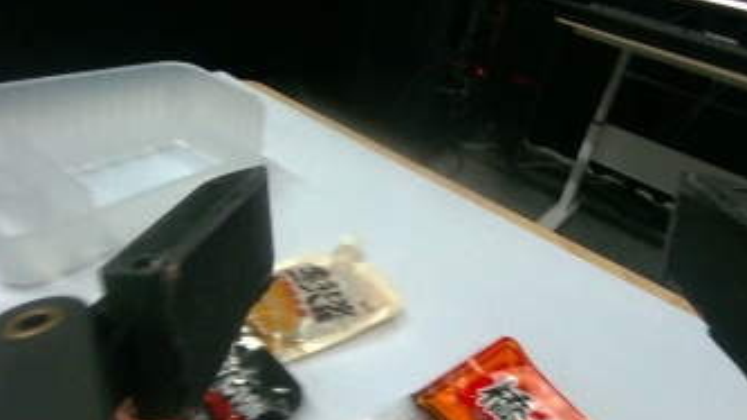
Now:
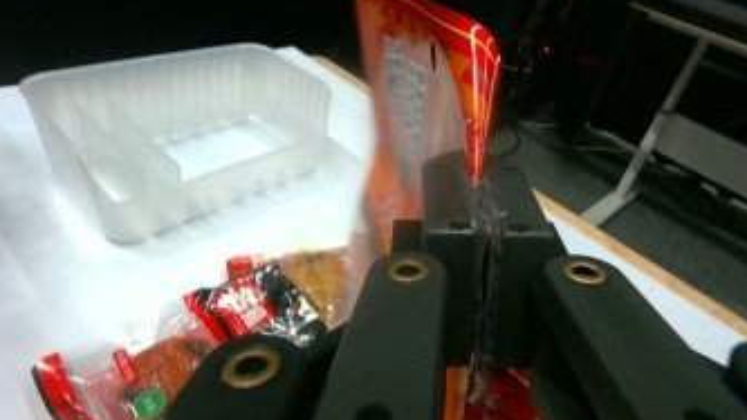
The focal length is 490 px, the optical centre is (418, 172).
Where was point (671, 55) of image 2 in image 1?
[597, 69]
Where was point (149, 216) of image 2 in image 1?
[53, 253]
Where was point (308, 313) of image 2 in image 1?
[249, 341]
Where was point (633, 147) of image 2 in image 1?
[570, 160]
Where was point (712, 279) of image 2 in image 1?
[657, 280]
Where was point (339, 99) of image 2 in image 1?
[280, 122]
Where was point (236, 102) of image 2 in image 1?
[159, 125]
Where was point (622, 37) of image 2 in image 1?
[551, 54]
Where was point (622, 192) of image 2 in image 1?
[565, 203]
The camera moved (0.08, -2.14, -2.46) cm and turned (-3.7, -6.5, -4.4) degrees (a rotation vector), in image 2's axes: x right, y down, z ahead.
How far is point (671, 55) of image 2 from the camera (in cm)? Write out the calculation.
Match in image 1: (597, 69)
Lens distortion: small
Without the rotation = (597, 69) rotated by (3.7, 6.5, 4.4) degrees = (676, 47)
Disparity in y = 47 - 55 = -8 px, too small to triangulate
Depth by eye: about 186.2 cm
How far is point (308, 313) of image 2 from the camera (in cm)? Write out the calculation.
Match in image 1: (249, 341)
Lens distortion: small
Without the rotation = (249, 341) rotated by (3.7, 6.5, 4.4) degrees = (301, 291)
Disparity in y = 291 - 313 = -22 px
Pixels from centre = 291 - 172 = 119 px
Depth = (focal length * move down - pixels from centre * move ahead) / disparity = (490 * (-2.14) - 119 * (-2.46)) / (-22) = (-1048.6 - (-292.74)) / (-22) = -755.86 / (-22) = 34.4 cm
